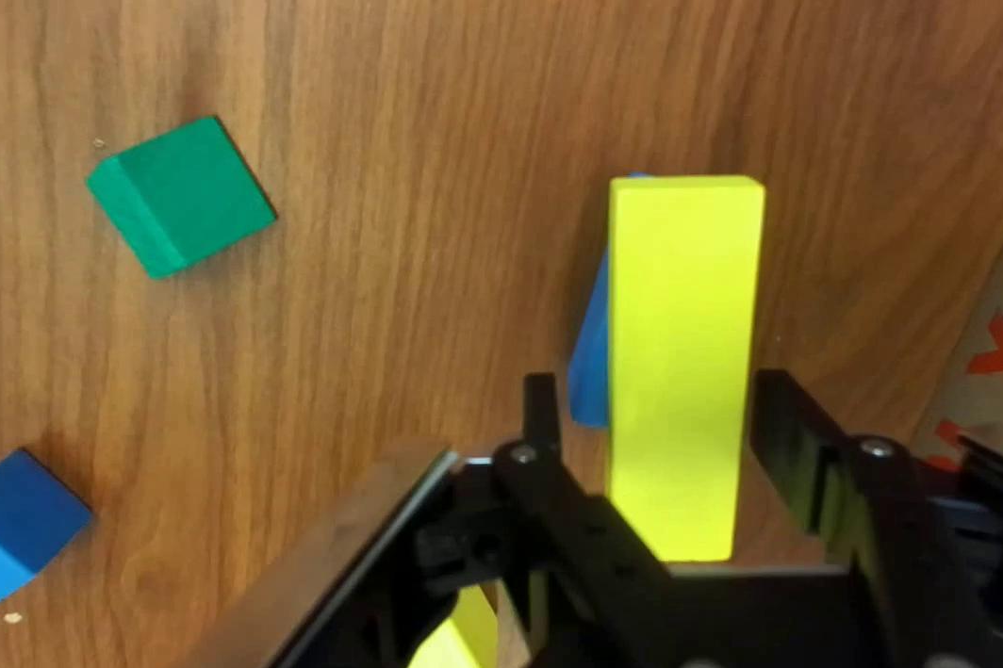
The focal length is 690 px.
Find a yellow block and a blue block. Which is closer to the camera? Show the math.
Yellow block: pixel (683, 219), depth ≈ 14.5 cm
Blue block: pixel (17, 515), depth ≈ 19.7 cm
Comparison: 14.5 < 19.7
Closer to the camera: yellow block
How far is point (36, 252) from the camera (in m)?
0.187
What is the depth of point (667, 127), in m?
0.174
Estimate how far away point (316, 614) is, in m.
0.083
